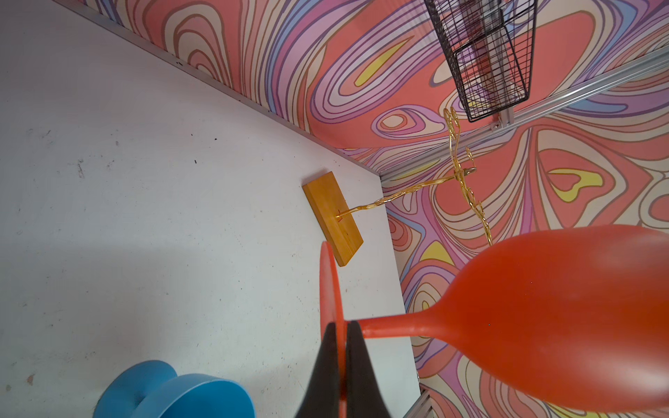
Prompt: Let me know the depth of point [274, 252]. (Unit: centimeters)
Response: It's about 45.5 centimeters away.

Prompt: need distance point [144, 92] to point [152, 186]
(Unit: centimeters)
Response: About 14.1 centimeters, straight-line.

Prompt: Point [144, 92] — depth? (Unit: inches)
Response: Around 14.0 inches.

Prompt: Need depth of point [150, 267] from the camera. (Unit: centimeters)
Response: The depth is 30.2 centimeters.

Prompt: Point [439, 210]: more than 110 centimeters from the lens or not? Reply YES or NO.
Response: NO.

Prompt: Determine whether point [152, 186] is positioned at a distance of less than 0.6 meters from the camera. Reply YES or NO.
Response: YES.

